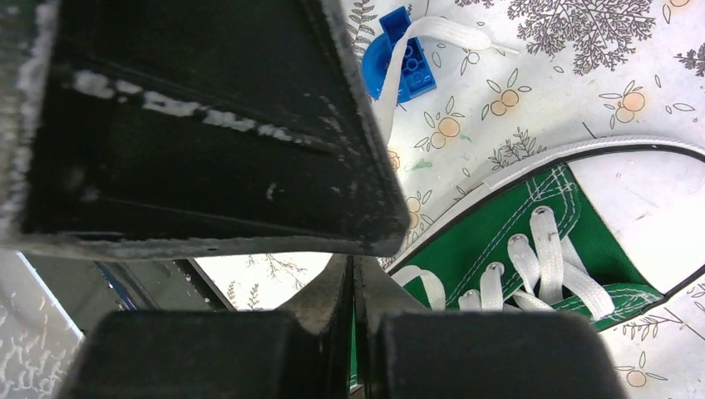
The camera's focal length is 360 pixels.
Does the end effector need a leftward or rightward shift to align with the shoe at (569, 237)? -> With respect to the fingers, the shoe at (569, 237) is located on the right.
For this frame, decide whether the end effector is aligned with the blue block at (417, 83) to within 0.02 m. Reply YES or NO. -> NO.
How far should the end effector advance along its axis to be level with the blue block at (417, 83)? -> Along where the gripper points, the separation between its tips and the blue block at (417, 83) is 9.8 cm.
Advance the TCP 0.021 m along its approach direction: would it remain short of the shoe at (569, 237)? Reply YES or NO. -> NO.
